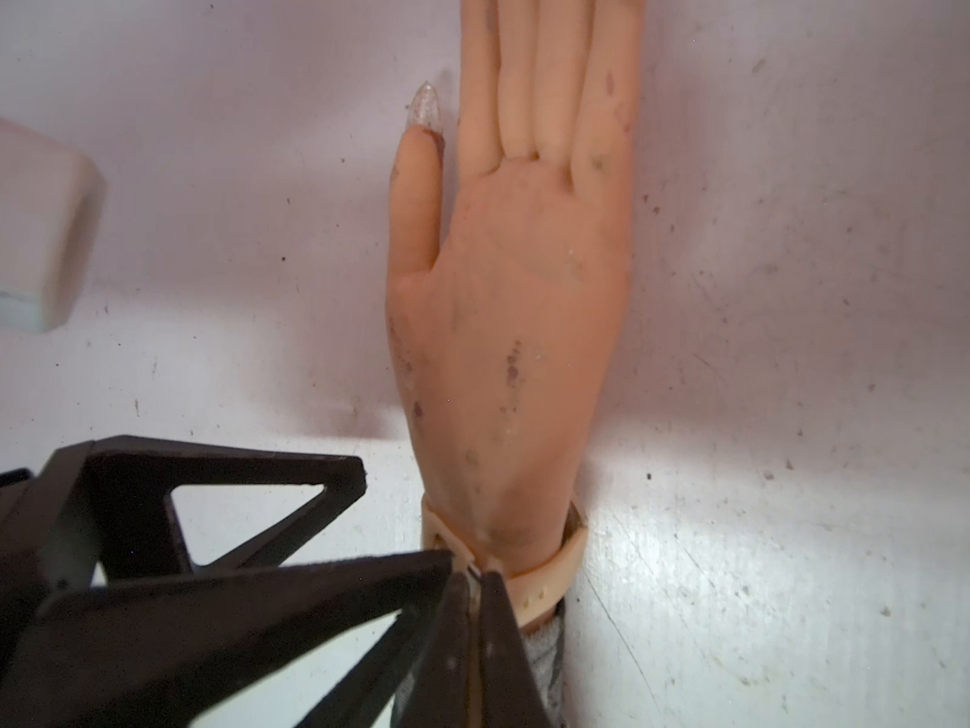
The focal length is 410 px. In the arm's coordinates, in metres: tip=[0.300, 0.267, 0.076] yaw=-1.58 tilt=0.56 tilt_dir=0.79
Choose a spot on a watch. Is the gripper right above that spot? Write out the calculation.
Watch: at (552, 574)
Going straight down, the gripper lands at: (523, 551)
Offset right in the image ≈ 0.006 m
Offset up in the image ≈ -0.011 m
Image right, in the arm's axes = (cos(yaw), sin(yaw)) = (cos(-1.58), sin(-1.58)) = (-0.009, -1.000)
Image up, in the arm's axes = (-sin(yaw), cos(yaw)) = (1.000, -0.009)
Move = offset right · image right + offset up · image up = 0.006 · (-0.009, -1.000) + (-0.011) · (1.000, -0.009) = (-0.011, -0.006) m
Target = tip + move = (0.300, 0.267) + (-0.011, -0.006) = (0.289, 0.261) m
Length of the move = √((-0.011)² + (-0.006)²) = 0.013 m
Lined up (within 0.02 m)? 0.013 < 0.02, so yes
